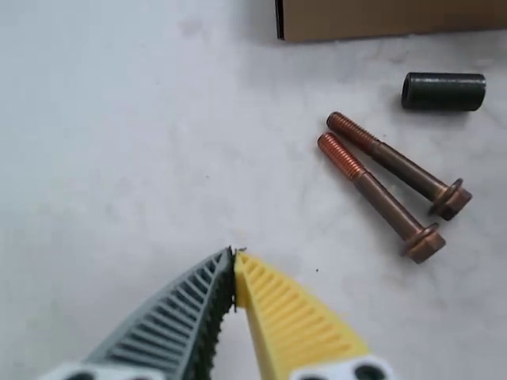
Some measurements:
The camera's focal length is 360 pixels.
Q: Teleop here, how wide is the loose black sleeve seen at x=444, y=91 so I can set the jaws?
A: 18mm
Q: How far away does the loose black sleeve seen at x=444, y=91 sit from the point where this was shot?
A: 175mm
